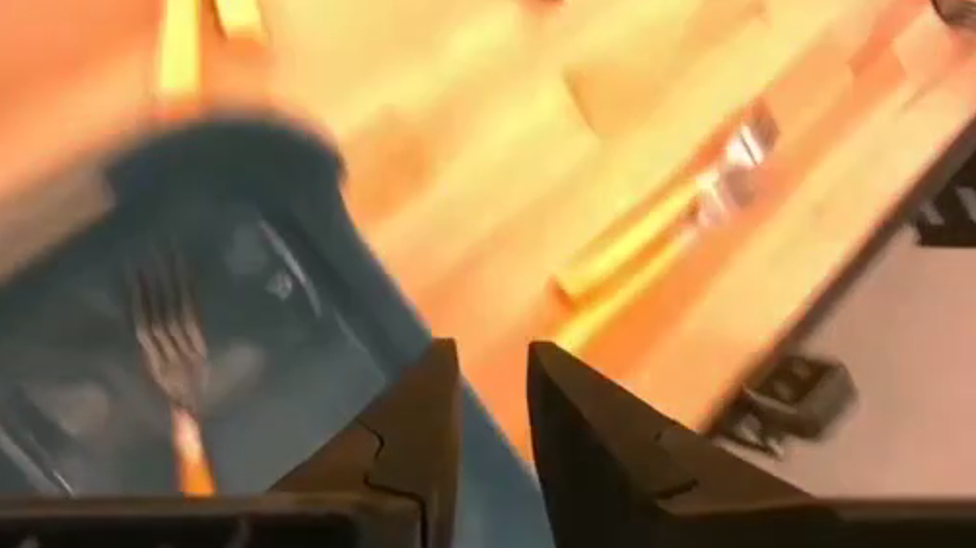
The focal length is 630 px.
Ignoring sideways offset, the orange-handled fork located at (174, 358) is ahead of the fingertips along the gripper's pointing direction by 0.160 meters.
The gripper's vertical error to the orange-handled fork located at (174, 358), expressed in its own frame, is 0.088 meters down.
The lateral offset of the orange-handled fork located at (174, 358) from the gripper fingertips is 0.133 meters left.
